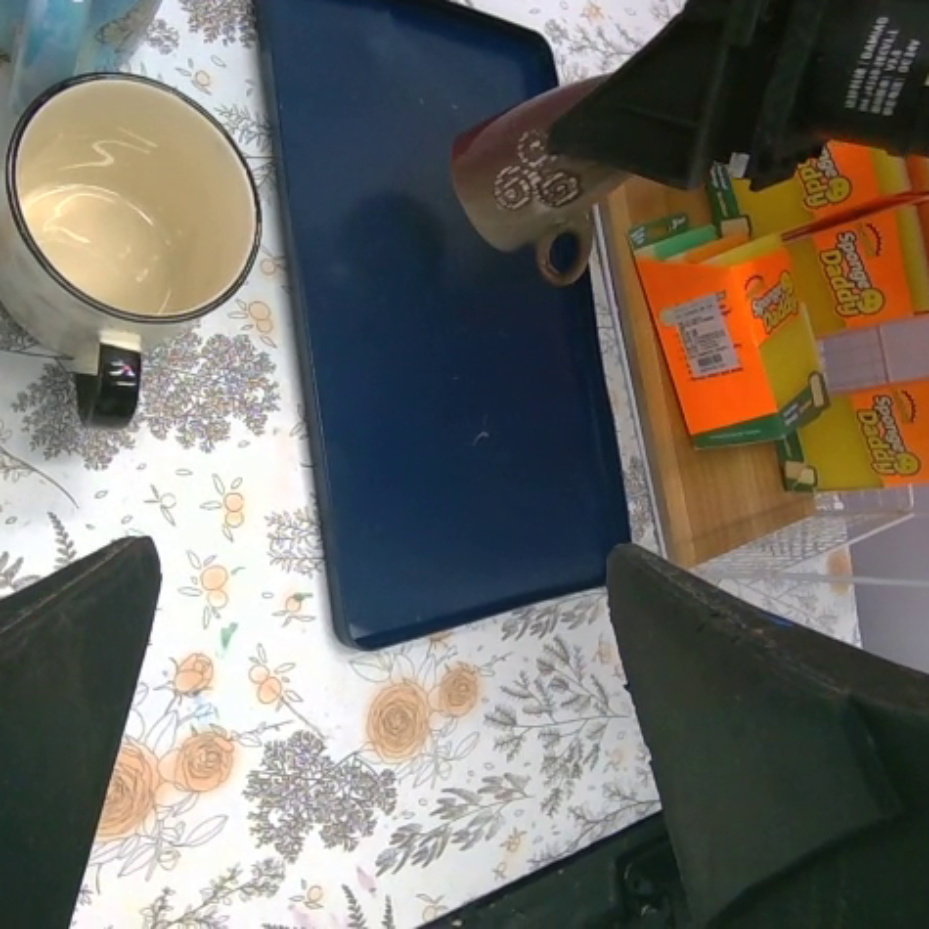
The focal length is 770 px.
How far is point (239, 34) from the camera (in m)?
0.39
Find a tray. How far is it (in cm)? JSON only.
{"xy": [470, 487], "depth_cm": 44.1}
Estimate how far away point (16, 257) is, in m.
0.26
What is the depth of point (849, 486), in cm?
56.2
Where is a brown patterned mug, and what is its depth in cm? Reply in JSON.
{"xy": [523, 194], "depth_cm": 37.8}
